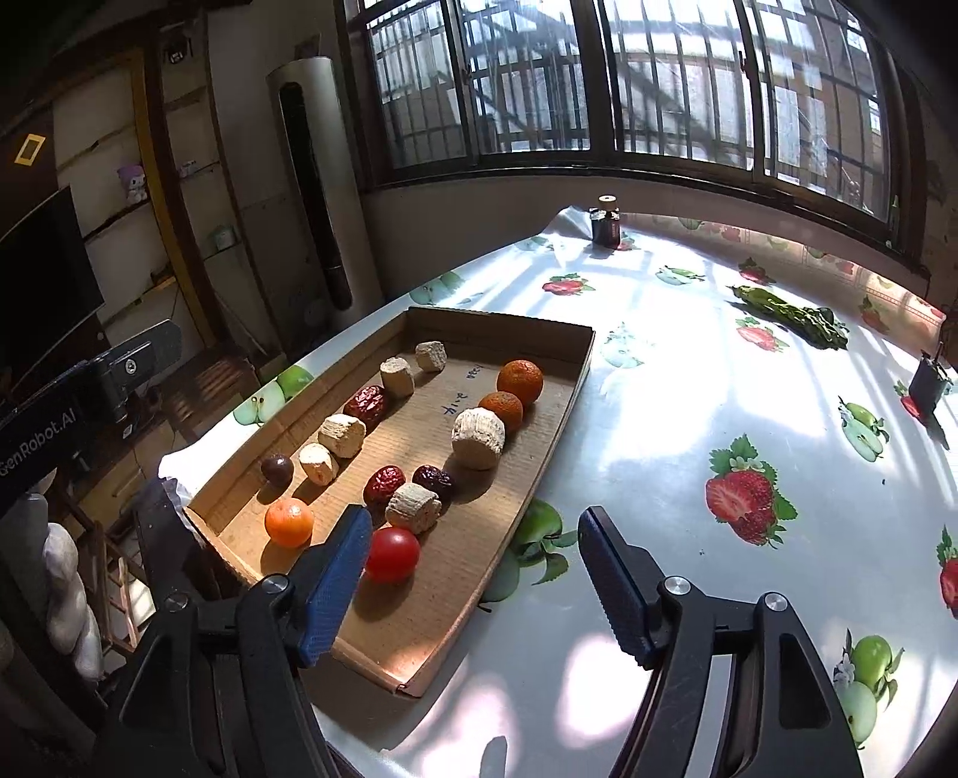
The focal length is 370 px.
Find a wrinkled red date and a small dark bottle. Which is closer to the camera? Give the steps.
Wrinkled red date: pixel (370, 403), depth ≈ 28.3 cm
Small dark bottle: pixel (606, 233), depth ≈ 60.1 cm
Compare the depths: 28.3 < 60.1
Answer: wrinkled red date
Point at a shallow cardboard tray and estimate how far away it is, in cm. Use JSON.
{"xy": [397, 633], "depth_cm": 16.2}
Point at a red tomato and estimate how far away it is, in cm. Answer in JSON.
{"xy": [394, 549], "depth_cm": 17.6}
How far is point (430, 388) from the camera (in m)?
0.317
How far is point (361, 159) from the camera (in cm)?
164.2
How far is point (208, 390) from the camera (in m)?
0.993
